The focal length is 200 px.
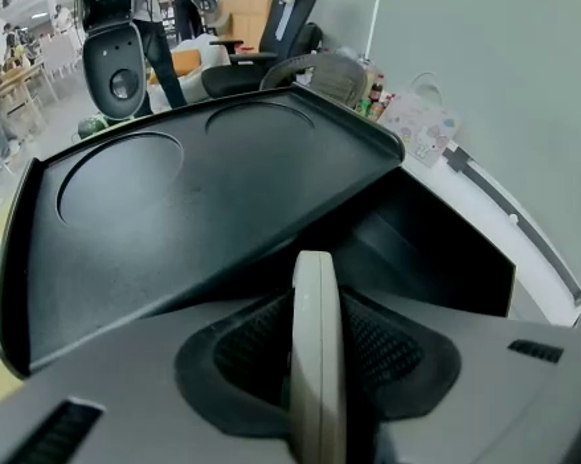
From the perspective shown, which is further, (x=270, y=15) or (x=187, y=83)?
(x=187, y=83)

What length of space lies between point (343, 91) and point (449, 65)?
1.774 feet

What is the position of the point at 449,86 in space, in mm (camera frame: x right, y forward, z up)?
(732, 583, 643)

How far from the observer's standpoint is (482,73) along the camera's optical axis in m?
0.430

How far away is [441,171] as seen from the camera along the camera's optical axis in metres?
0.740

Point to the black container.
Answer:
(421,253)

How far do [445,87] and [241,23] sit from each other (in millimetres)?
2352

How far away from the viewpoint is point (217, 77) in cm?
98.7

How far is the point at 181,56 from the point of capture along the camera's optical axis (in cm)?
146.1

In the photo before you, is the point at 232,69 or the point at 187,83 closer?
the point at 232,69

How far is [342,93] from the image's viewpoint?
802 mm

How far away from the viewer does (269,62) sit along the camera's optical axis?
911mm

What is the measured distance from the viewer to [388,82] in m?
0.846

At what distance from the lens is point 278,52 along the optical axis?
0.918 meters

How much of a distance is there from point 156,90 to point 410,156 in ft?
7.668

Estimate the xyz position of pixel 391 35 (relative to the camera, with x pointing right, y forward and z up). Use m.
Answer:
(0.537, 0.663, 1.059)

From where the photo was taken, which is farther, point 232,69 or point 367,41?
point 232,69

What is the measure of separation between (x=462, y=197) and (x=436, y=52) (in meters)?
0.718

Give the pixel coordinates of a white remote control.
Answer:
(318, 384)
